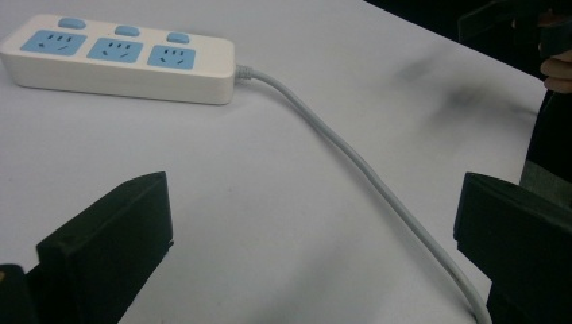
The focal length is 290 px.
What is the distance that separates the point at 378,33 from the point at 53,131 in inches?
17.17

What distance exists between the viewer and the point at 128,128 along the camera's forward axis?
0.218 metres

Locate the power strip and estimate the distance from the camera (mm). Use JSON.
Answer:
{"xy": [116, 57], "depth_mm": 224}

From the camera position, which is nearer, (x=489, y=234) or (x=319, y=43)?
(x=489, y=234)

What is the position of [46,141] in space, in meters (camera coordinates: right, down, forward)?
(-0.162, -0.014, 0.196)

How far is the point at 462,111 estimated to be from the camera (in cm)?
34.0

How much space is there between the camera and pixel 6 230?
0.153 m

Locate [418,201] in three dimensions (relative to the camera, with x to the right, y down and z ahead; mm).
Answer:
(104, 31, 228)

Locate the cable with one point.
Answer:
(358,162)

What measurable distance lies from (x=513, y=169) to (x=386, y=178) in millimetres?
146

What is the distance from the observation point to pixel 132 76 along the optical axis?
22.5 centimetres

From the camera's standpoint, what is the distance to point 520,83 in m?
0.430

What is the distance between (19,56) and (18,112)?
0.130 ft

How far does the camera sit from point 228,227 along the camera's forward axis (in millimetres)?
180

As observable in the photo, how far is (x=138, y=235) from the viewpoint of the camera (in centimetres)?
7.3

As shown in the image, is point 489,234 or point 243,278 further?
point 243,278

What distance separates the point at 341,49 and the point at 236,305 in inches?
13.51

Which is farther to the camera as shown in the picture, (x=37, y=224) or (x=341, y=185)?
(x=341, y=185)

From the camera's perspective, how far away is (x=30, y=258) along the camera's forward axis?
0.479 ft
